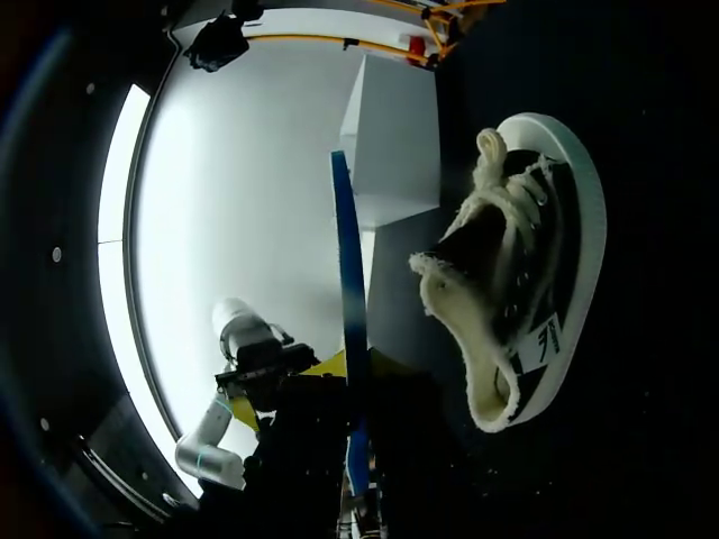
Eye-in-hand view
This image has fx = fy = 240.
Q: How far away from the viewer does the point at (501, 289) sit? Give it in cm.
A: 11 cm.
Q: How far away from the viewer does the point at (547, 203) sit? Give it in cm.
A: 11 cm.
Q: How far away from the viewer does the point at (354, 182) sit? Give it in cm.
A: 32 cm.
Q: How far away from the viewer does the point at (194, 268) sit? Give it in cm.
A: 139 cm.
Q: How far away from the viewer does the point at (180, 180) sit? Give it in cm.
A: 125 cm.
